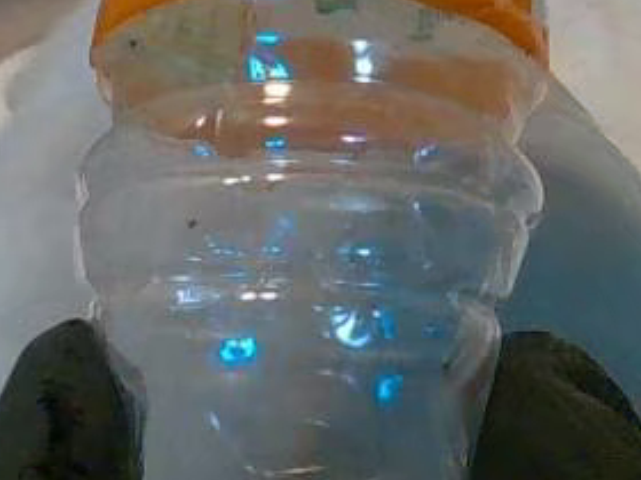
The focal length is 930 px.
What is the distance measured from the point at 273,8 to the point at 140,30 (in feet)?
0.05

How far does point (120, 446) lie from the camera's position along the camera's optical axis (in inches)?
3.38

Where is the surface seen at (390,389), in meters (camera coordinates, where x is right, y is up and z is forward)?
(0.006, -0.014, 0.086)

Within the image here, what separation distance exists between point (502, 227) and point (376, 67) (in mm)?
20

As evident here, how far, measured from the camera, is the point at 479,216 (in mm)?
92

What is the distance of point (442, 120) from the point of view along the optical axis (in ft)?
0.30

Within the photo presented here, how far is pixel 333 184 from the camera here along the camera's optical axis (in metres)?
0.09

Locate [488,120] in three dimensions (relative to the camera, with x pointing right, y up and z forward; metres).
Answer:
(0.016, 0.012, 0.095)

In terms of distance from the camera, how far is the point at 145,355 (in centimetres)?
8.9

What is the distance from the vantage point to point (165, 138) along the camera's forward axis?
0.303 ft

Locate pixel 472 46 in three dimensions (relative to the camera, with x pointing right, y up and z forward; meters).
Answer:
(0.014, 0.018, 0.093)

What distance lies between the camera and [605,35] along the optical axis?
58.9cm

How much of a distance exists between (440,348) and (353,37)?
0.03 meters

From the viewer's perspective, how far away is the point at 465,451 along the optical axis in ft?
0.29

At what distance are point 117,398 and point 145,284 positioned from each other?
0.01 metres

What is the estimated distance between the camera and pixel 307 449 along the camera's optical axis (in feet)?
0.28

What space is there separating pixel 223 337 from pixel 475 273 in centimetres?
2.5
